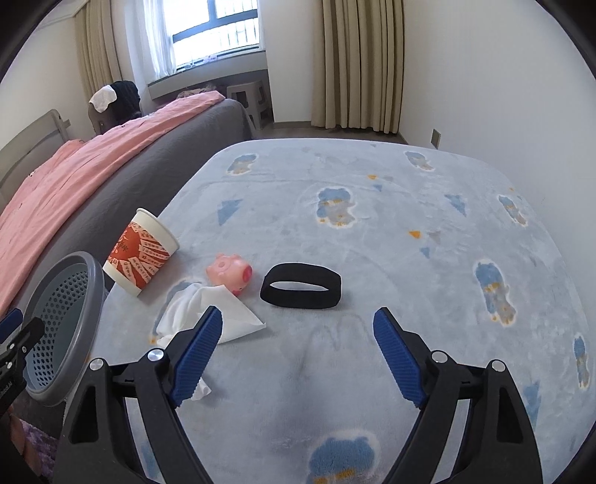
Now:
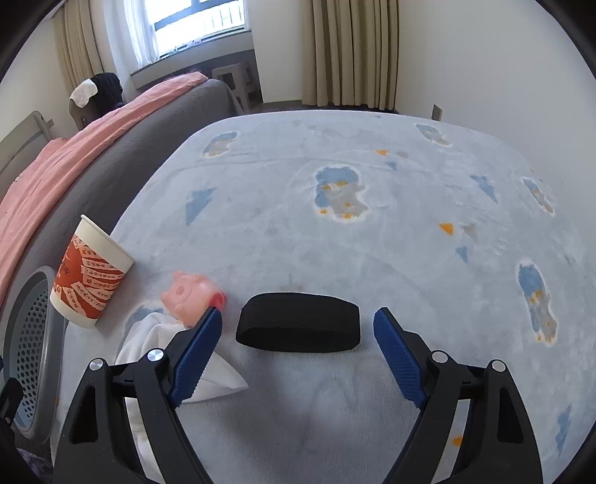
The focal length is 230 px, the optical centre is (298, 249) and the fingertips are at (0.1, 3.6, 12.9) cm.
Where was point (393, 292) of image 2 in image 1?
[367, 274]
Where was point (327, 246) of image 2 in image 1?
[323, 243]
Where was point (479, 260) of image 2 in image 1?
[439, 257]
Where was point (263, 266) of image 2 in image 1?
[278, 254]
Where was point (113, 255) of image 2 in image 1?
[165, 240]
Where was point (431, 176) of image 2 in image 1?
[409, 195]
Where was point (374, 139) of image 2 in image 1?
[368, 166]
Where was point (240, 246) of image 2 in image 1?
[262, 241]
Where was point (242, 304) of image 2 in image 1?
[263, 276]
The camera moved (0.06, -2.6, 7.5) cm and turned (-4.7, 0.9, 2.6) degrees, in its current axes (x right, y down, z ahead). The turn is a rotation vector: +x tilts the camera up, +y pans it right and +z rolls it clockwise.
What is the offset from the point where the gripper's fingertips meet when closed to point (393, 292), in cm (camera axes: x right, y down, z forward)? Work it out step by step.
In image 1: (367, 274)
Lens distortion: small
With the camera's turn undone = (367, 274) rotated by (4.7, -0.9, -2.6) degrees = (363, 252)
Parallax in y = 252 − 292 = -40 px
Pixels from centre = 252 − 249 = 3 px
Depth = (focal length × move down − pixels from centre × move ahead) / parallax = (230 × (-2.6) − 3 × 7.5) / (-40) = (-598 − 22.5) / (-40) = -620.5 / (-40) = 15.5 cm
Right of the camera ≈ 6.9 cm
Down from the camera ≈ 3.2 cm
Offset = (right, down, depth) − fingertips = (6.9, 3.2, 15.5) − (0.1, 3.6, 12.9) = (6.8, -0.4, 2.6) cm
Between the fingers? no
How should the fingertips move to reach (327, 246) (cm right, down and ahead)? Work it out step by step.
In image 1: (323, 243)
Lens distortion: small
With the camera's turn undone = (323, 243) rotated by (4.7, -0.9, -2.6) degrees = (319, 223)
Parallax in y = 223 − 246 = -23 px
Pixels from centre = 223 − 249 = -26 px
Depth = (focal length × move down − pixels from centre × move ahead) / parallax = (230 × (-2.6) − (-26) × 7.5) / (-23) = (-598 − (-195)) / (-23) = -403 / (-23) = 17.5 cm
Right of the camera = (x − centre x) × depth / focal length = (327 − 298) × 17.5 / 230 = 2.2 cm
Down from the camera = (y − centre y) × depth / focal length = (246 − 249) × 17.5 / 230 = -0.2 cm
Offset = (right, down, depth) − fingertips = (2.2, -0.2, 17.5) − (0.1, 3.6, 12.9) = (2.1, -3.8, 4.6) cm
Between the fingers? no
